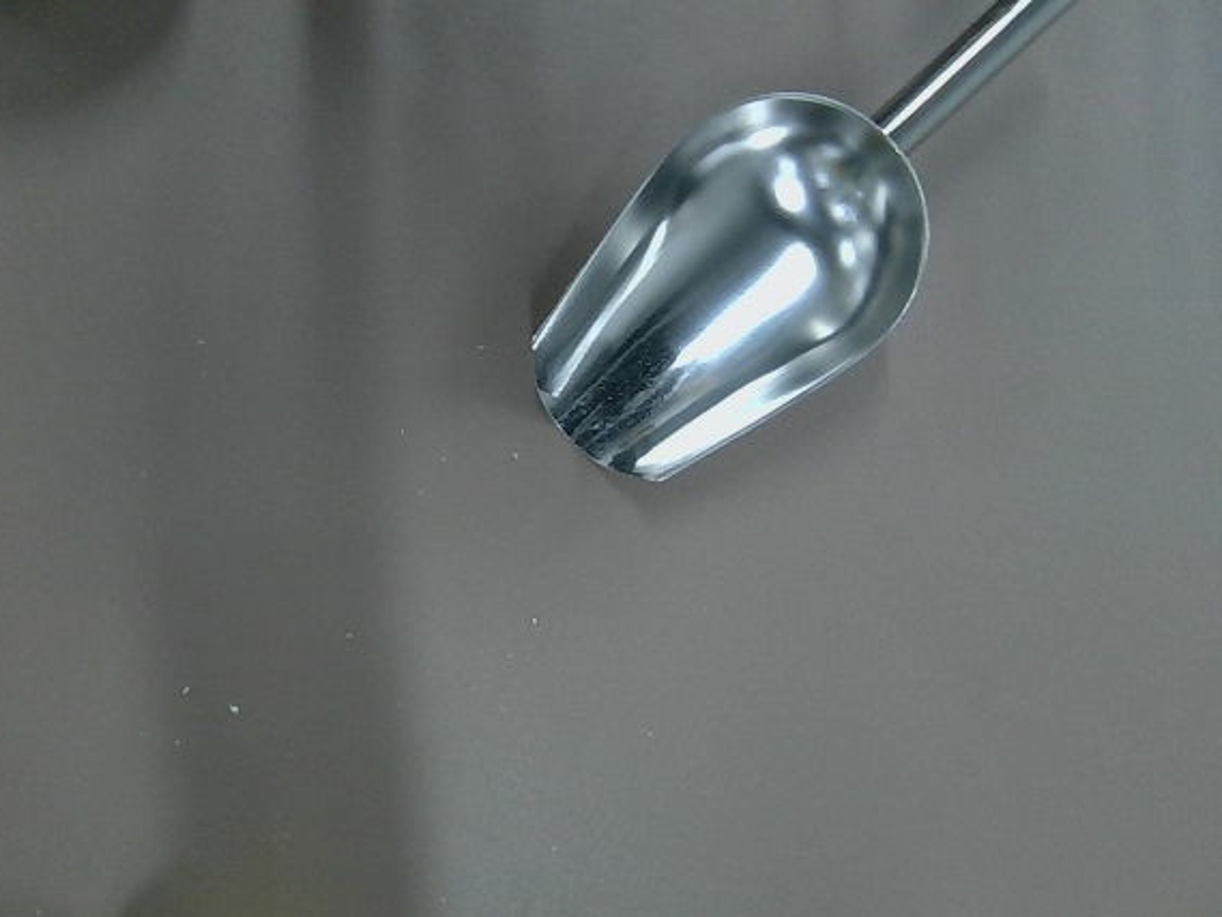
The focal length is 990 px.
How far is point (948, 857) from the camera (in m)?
0.380
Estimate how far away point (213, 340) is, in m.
0.375
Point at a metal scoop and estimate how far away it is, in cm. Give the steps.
Pixel: (765, 254)
Edge pixels: (750, 101), (920, 271)
Size in the image = √((920 - 750)² + (271 - 101)²) = 240 px
True size ≈ 8.2 cm
Distance from the camera = focal length · true size / size in the image = 990 · 8.2 / 240 = 33.8 cm
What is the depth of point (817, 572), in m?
0.378
